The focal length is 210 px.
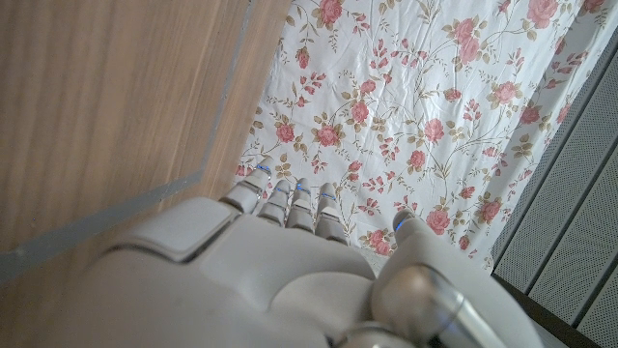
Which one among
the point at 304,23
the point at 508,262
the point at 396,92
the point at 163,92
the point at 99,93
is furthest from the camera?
the point at 508,262

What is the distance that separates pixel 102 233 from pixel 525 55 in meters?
0.94

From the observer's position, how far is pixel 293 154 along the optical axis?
61.7 cm

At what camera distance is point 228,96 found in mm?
325

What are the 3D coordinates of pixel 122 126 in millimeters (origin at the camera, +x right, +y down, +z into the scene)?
(-131, -35, 148)

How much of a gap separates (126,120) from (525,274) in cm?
176.6

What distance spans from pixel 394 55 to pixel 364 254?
21.90 inches

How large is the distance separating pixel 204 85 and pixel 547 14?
0.88m

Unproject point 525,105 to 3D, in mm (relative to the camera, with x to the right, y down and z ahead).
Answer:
(641, -211, 647)

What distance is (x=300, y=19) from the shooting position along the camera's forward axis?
0.54m

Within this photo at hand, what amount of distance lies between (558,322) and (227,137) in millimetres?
1598

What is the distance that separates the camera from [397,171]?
2.153 ft

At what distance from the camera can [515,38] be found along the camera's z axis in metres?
0.59

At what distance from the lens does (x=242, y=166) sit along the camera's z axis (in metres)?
0.61

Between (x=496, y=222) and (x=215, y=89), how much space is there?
0.89m

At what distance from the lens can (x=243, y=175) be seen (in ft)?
1.99

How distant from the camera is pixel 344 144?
0.62 metres

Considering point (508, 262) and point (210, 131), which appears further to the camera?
point (508, 262)

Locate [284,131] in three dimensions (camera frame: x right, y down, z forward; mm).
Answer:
(-79, -129, 600)

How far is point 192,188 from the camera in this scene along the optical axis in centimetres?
31.5

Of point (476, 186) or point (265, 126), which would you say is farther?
point (476, 186)

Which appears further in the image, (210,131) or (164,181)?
(210,131)

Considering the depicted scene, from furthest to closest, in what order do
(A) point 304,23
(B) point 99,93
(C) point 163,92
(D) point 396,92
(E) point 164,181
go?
1. (D) point 396,92
2. (A) point 304,23
3. (E) point 164,181
4. (C) point 163,92
5. (B) point 99,93
